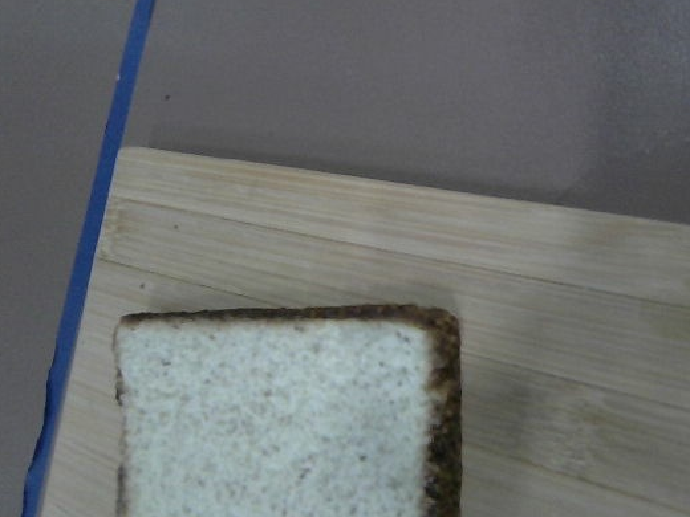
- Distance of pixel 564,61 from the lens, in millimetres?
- About 176mm
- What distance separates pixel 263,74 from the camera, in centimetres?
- About 22.4cm
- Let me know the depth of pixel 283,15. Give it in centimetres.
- About 22.3cm
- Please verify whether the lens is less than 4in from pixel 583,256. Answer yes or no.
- No
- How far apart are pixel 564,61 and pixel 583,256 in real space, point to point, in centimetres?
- About 6.2cm
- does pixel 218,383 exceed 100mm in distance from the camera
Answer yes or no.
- Yes
